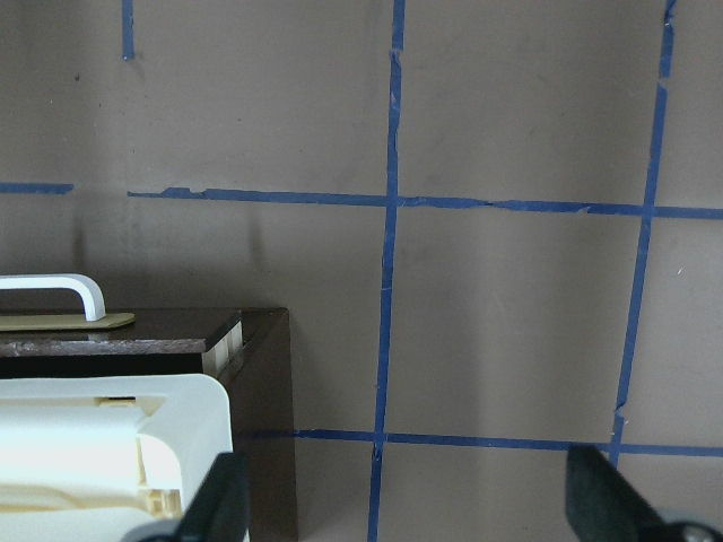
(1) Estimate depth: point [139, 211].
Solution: It's about 50.2 cm away.
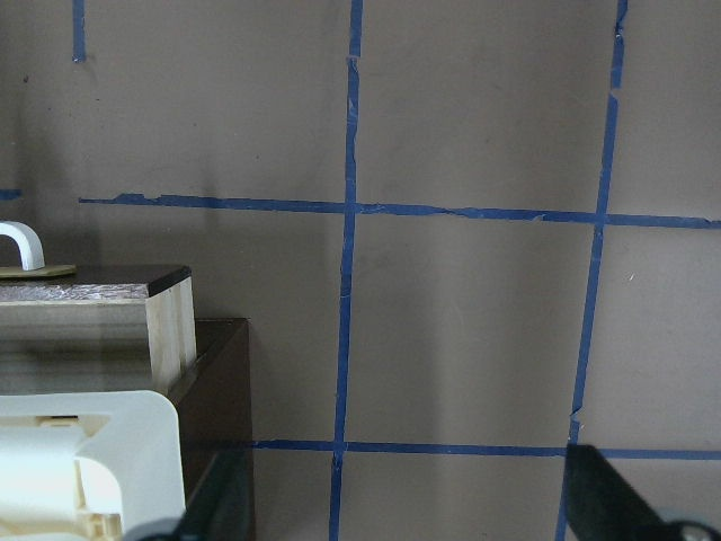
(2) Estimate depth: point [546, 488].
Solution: It's about 54.3 cm away.
